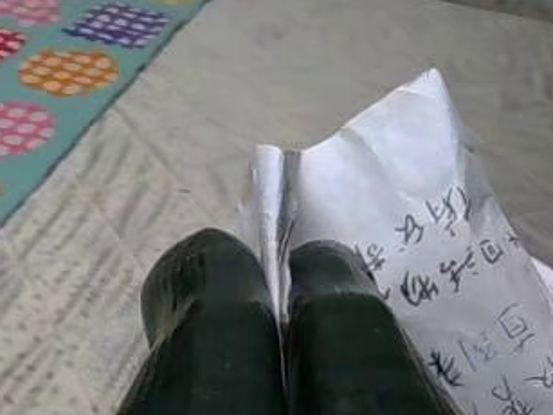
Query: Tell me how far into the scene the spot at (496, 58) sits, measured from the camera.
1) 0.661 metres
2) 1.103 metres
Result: 2
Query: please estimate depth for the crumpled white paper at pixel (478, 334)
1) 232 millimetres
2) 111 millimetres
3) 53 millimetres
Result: 2
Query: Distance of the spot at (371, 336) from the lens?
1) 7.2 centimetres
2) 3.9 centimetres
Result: 1
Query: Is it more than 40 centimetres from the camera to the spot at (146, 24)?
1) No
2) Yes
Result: 2
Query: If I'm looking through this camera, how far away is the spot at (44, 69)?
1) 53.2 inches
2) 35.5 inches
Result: 2
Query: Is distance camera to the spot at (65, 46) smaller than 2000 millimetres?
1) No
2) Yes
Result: 2
